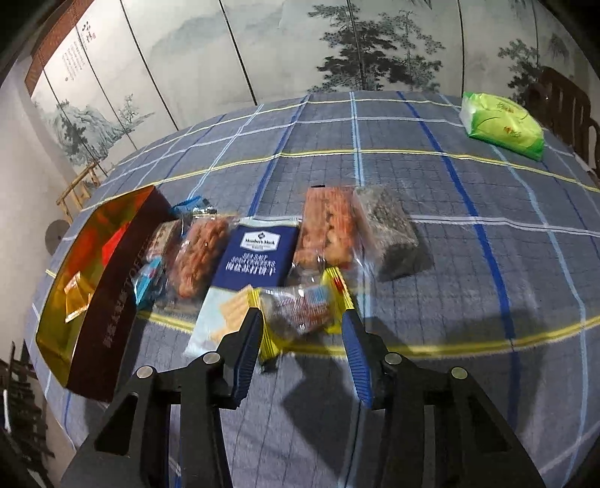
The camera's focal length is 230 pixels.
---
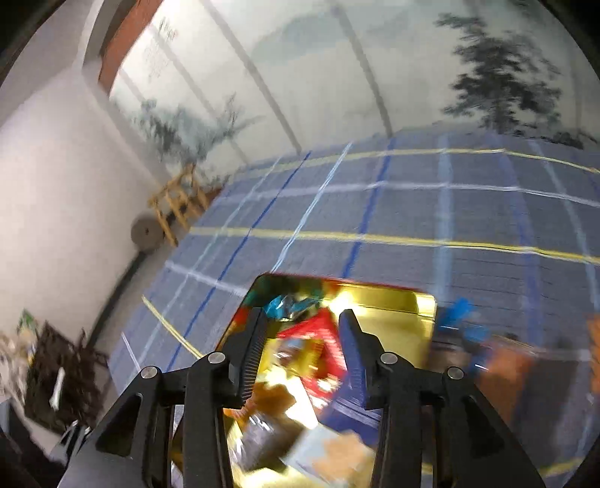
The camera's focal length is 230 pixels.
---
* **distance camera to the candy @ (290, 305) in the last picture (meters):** 0.246
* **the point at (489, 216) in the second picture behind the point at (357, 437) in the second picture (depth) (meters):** 0.080
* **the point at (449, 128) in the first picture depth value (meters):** 0.258
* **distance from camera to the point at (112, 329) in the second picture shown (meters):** 1.962
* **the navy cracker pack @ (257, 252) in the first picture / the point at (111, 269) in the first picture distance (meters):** 0.141
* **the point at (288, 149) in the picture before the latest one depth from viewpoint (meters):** 0.286
